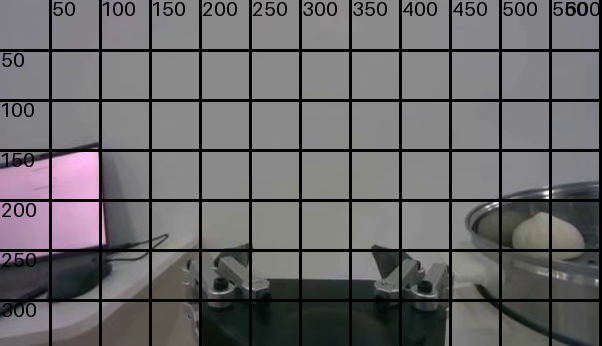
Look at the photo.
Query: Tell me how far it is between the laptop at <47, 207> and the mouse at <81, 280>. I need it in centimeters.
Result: That's roughly 33 centimetres.
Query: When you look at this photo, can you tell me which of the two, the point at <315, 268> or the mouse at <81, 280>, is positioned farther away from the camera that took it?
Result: That would be the point at <315, 268>.
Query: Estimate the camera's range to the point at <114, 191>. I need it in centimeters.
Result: That's 72 centimetres.
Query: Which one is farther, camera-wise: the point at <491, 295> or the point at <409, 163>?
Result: That's the point at <409, 163>.
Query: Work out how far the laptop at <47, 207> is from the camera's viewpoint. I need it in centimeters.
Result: It's 68 centimetres away.
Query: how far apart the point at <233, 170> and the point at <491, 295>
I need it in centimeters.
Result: Somewhere around 52 centimetres.
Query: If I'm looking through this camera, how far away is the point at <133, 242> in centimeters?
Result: 73 centimetres, roughly.
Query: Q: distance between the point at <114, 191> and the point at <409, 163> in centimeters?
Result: Straight line: 67 centimetres.
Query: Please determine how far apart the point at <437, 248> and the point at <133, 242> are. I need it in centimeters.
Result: Roughly 69 centimetres in a straight line.
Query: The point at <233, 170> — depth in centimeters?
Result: I'd estimate 69 centimetres.
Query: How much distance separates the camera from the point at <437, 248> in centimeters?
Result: Approximately 66 centimetres.
